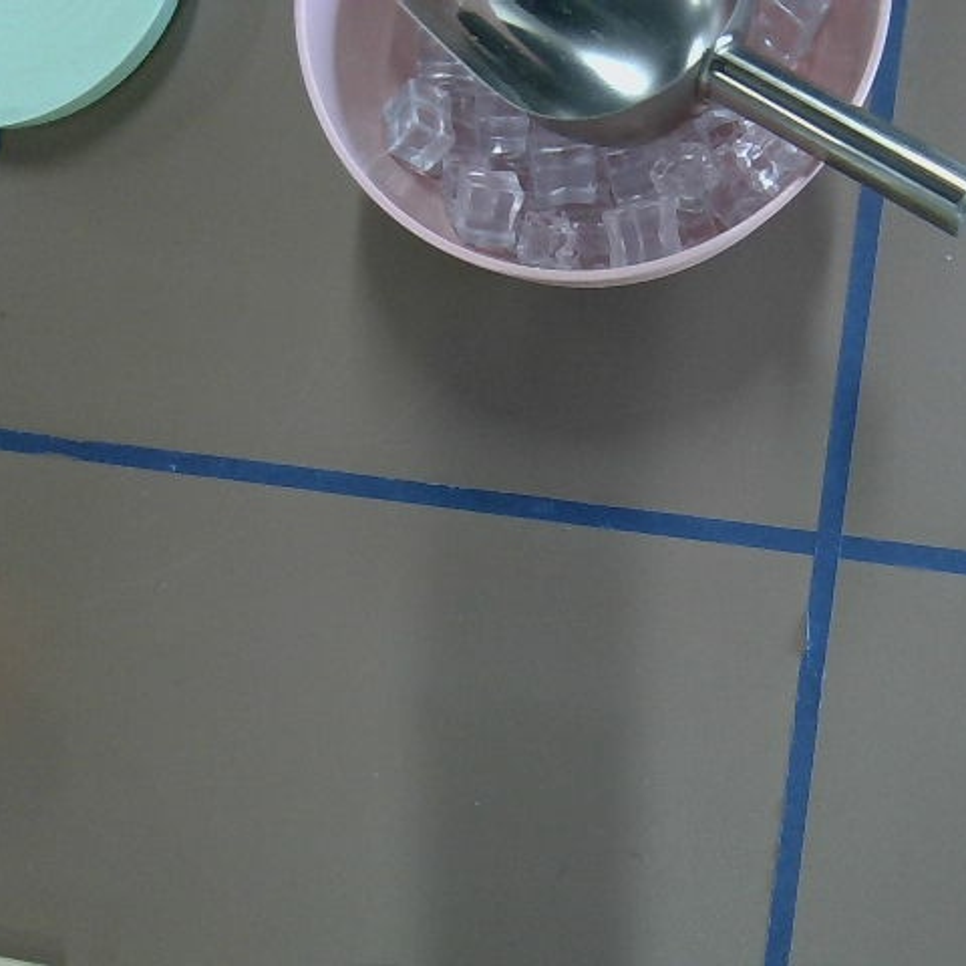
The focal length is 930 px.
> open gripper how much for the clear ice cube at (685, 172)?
24 mm
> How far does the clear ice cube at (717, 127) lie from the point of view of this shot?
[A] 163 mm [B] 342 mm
[B] 342 mm
